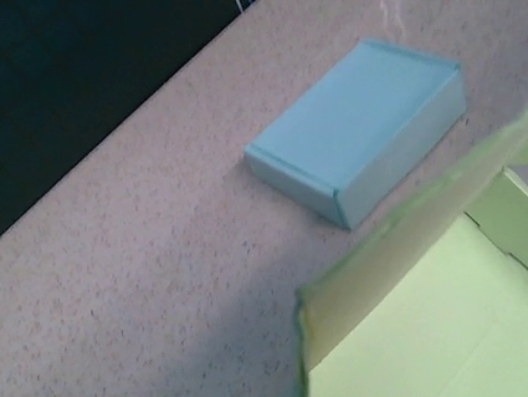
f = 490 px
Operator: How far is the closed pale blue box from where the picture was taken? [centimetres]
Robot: 36.9
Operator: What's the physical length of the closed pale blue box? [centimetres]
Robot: 16.1
